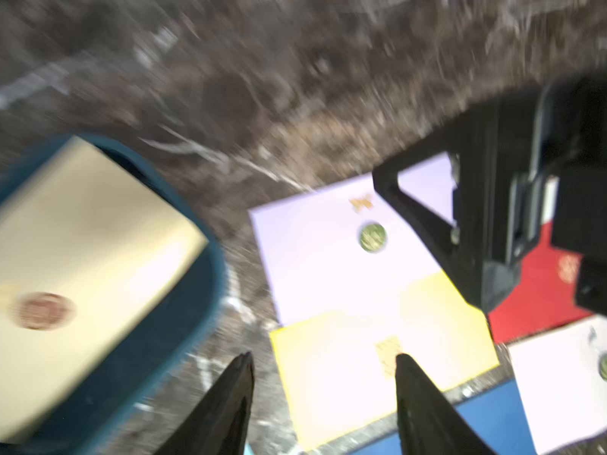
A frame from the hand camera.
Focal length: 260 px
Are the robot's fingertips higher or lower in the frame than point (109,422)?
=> higher
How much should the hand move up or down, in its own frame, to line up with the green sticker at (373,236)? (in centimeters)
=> down: 4.5 cm
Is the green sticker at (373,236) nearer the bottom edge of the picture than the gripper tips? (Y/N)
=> N
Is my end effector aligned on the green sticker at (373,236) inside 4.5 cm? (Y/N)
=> N
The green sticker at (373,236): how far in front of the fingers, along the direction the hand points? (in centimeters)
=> 16.8 cm
